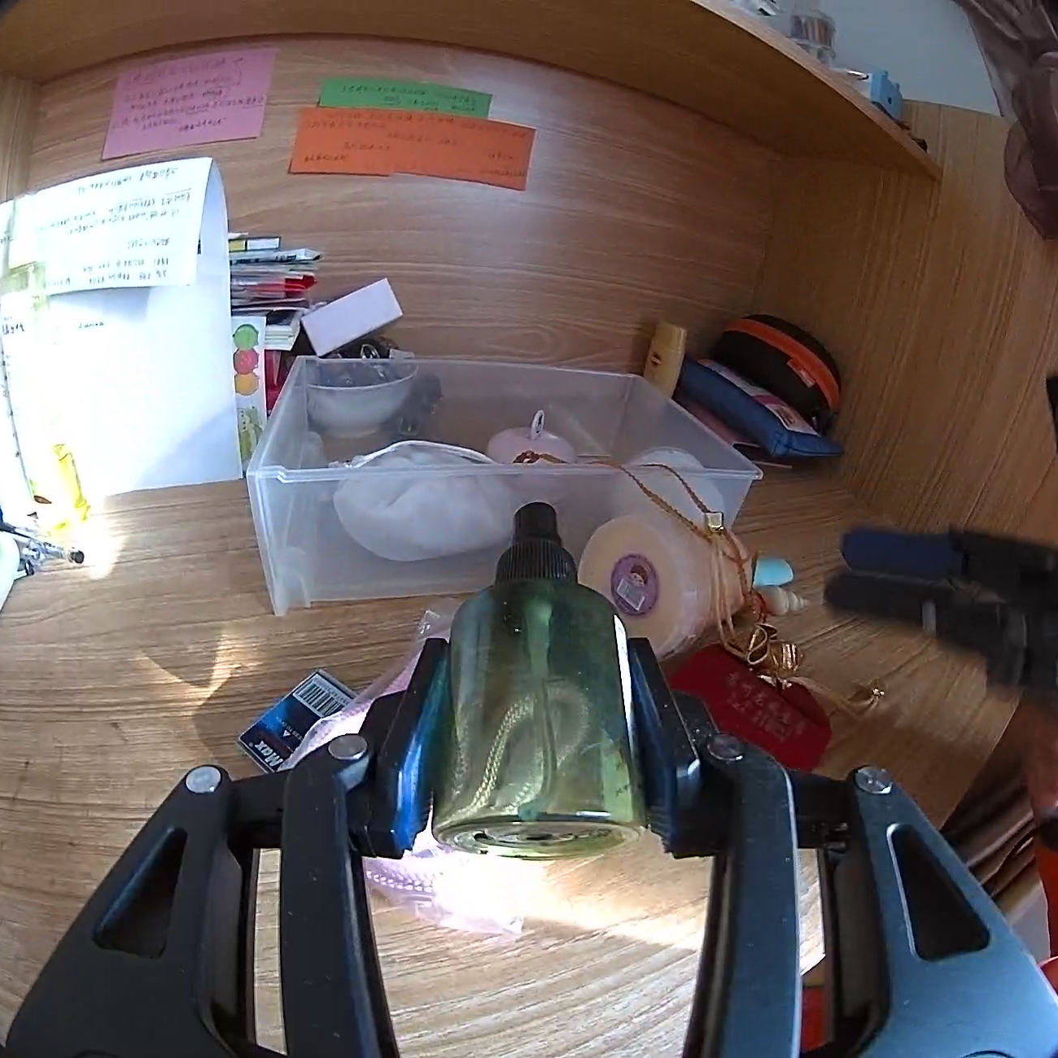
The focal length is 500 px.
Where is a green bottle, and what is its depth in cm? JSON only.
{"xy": [537, 769], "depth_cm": 7.6}
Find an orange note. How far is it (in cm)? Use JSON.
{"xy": [360, 141], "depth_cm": 30.2}
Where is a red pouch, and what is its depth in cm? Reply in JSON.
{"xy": [785, 721], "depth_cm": 19.0}
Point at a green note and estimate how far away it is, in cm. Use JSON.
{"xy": [433, 101], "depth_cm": 29.9}
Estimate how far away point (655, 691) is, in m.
0.097
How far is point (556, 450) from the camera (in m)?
0.314
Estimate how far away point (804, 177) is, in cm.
41.8
